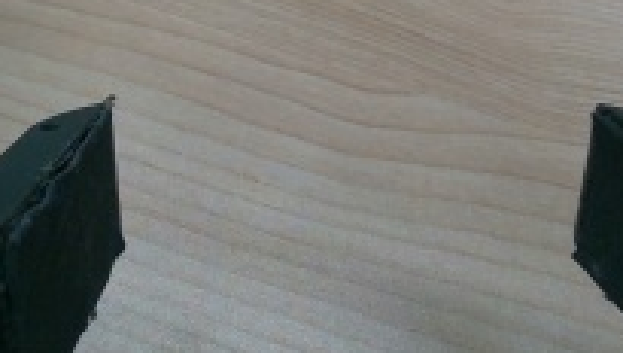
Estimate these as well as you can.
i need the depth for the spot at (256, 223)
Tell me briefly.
I'd say 145 mm.
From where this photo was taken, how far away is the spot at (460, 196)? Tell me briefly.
I'd say 150 mm.
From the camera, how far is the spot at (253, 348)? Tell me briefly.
It's 132 mm away.
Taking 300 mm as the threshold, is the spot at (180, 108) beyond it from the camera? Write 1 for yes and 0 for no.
0
